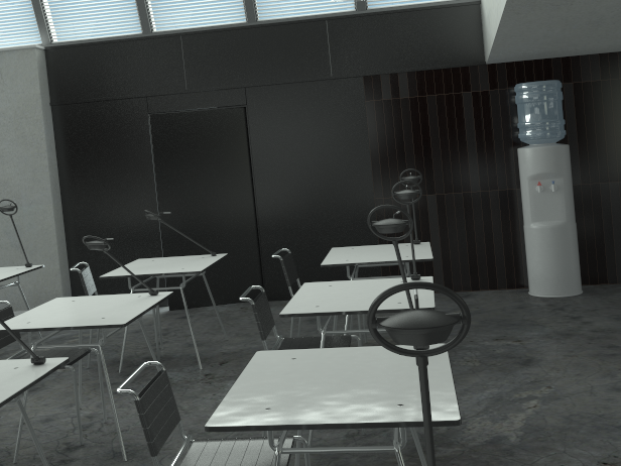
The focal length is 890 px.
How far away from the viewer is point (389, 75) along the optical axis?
7.93 meters

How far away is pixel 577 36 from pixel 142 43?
3.79 m

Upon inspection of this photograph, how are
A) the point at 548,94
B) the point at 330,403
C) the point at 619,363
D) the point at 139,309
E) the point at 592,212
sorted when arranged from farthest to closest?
the point at 592,212 → the point at 548,94 → the point at 619,363 → the point at 139,309 → the point at 330,403

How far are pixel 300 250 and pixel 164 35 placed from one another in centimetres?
234

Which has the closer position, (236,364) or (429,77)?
(236,364)

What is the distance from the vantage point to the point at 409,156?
26.2ft

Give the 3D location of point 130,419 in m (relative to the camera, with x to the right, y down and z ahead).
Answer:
(-0.99, 1.02, 4.90)

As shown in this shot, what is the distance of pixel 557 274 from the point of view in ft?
24.6

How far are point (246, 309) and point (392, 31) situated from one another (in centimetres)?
278

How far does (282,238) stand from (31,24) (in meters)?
3.10

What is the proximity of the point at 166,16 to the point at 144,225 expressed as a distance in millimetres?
1950

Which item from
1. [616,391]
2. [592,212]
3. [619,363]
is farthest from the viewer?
[592,212]

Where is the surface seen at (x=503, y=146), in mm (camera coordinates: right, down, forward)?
(1676, -755, 7891)

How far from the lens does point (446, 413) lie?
2.50 metres

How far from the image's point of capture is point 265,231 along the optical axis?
822 centimetres

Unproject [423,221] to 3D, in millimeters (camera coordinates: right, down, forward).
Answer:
(1003, -107, 8039)

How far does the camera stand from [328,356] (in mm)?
3232

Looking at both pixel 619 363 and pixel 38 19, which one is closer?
pixel 619 363

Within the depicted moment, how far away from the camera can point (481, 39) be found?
25.6 feet

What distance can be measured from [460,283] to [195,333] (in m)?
2.47

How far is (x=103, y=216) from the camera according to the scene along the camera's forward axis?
8.37 meters

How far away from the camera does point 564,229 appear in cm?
746

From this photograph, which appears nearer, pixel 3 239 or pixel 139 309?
pixel 139 309
